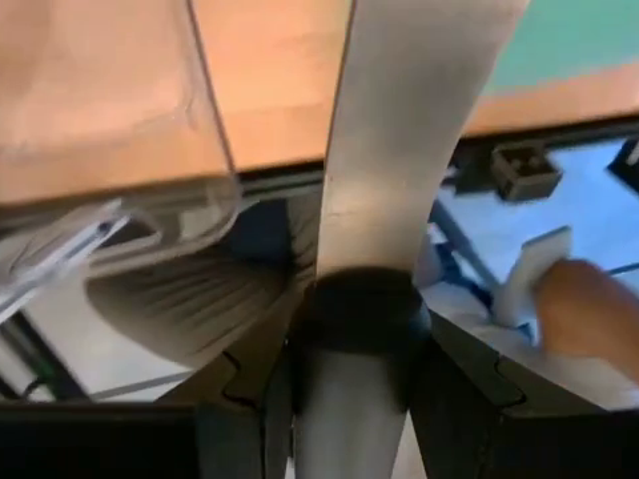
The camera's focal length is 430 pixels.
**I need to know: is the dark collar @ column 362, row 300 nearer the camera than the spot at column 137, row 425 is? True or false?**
false

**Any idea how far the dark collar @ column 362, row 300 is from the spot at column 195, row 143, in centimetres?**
Approximately 24.6 cm.

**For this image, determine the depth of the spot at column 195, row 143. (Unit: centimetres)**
The camera is 29.9 cm from the spot at column 195, row 143.

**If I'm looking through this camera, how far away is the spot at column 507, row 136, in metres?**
0.377 m, roughly.

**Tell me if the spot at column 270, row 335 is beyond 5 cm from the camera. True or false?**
true

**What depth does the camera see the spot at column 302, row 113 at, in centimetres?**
Its depth is about 30.8 cm.

